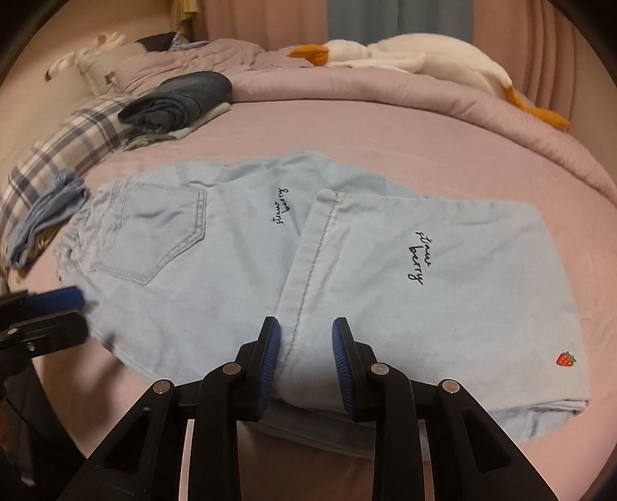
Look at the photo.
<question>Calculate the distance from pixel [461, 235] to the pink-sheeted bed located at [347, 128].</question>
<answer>approximately 9.8 in</answer>
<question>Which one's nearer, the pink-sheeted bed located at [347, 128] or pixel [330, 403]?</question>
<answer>pixel [330, 403]</answer>
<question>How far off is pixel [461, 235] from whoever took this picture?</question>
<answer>approximately 5.1 in</answer>
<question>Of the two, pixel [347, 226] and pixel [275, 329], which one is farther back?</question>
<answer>pixel [347, 226]</answer>
